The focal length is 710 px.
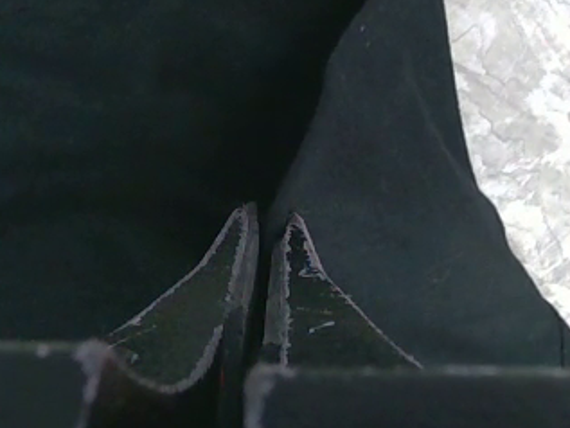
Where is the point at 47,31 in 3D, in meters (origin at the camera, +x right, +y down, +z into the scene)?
(-0.068, -0.053, 0.200)

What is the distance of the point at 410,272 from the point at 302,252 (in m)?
0.15

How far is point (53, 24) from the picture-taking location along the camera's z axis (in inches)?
7.87

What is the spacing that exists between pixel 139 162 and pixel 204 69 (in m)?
0.04

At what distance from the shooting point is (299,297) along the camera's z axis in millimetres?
97

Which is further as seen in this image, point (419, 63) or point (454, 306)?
point (454, 306)

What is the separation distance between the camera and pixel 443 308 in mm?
269

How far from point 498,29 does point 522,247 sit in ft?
0.30

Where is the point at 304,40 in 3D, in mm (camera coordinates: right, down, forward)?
(7, -57, 226)

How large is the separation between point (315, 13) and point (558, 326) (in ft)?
0.58

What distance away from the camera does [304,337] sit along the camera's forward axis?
0.08m

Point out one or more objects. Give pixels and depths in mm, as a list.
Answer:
- black cloth [89, 105]: 209 mm

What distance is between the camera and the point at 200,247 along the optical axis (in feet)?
0.75

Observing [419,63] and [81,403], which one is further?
[419,63]

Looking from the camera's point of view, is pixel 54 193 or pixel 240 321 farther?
pixel 54 193

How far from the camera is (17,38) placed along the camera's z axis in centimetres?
19.8

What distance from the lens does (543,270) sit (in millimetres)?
300

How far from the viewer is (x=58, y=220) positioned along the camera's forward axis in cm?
21.5
